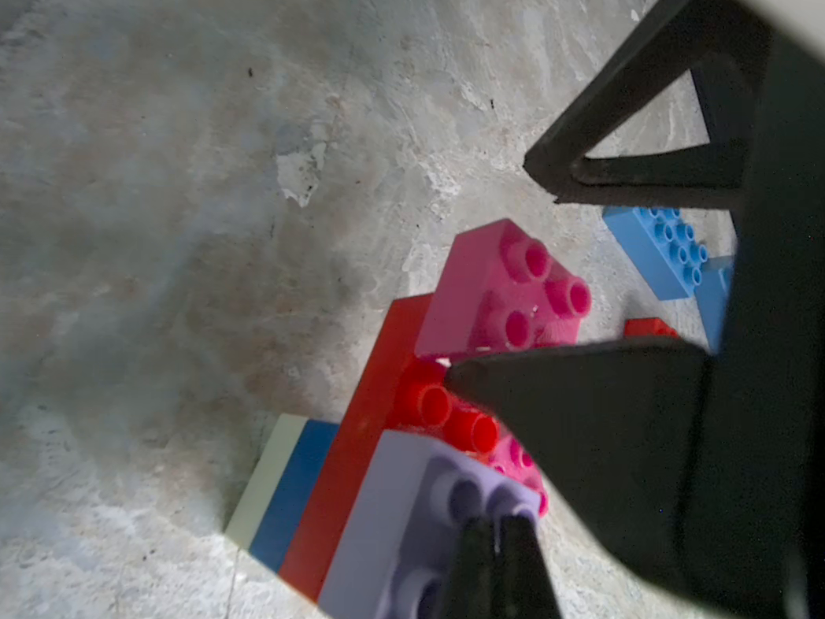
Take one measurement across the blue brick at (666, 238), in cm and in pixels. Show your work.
True span ≈ 3.6 cm
Endpoints: (633, 262), (688, 224)
Apparent span = sqrt((688 - 633)^2 + (262 - 224)^2) = 67 px
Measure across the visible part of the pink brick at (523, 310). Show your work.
True span ≈ 3.5 cm
Endpoints: (440, 279), (577, 331)
Apparent span = sqrt((577 - 440)^2 + (331 - 279)^2) = 147 px
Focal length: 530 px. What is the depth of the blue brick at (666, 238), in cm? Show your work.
Depth = focal length * true span / apparent span = 530 * 3.6 / 67 = 28.5 cm
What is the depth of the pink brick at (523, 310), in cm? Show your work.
Depth = focal length * true span / apparent span = 530 * 3.5 / 147 = 12.6 cm
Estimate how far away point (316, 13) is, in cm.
18.1
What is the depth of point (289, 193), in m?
0.166
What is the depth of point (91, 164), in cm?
13.4
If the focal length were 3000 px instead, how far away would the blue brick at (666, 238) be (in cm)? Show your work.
Depth = focal length * true span / apparent span = 3000 * 3.6 / 67 = 161.2 cm
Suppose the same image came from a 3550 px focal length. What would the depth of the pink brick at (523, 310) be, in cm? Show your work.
Depth = focal length * true span / apparent span = 3550 * 3.5 / 147 = 84.5 cm
